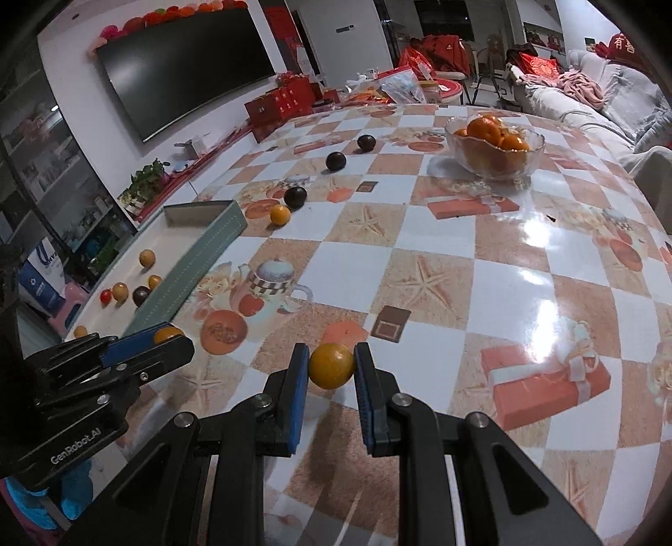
Which one is farther, camera-wise: pixel (223,241) or pixel (217,366)? Answer: pixel (223,241)
which of pixel (382,195) and pixel (242,374) does the camera see from farther away Answer: pixel (382,195)
Would you say pixel (200,378) or pixel (321,259) is farther from the camera? Answer: pixel (321,259)
From the camera, how far is pixel (255,104), in cm? Round it. Answer: 182 centimetres
Find the distance between pixel (382,195) and pixel (242,374). (Unit: cm) Round it. Answer: 21 centimetres
